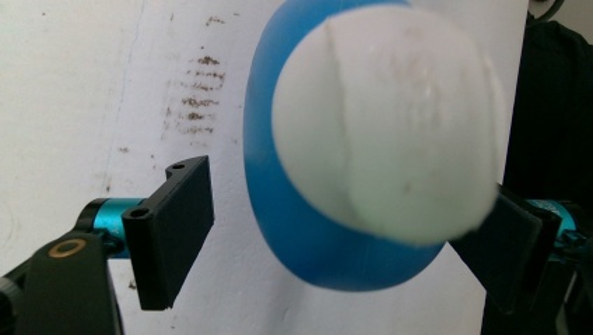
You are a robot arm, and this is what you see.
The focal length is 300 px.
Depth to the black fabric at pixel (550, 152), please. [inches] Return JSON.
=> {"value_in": 13.7}
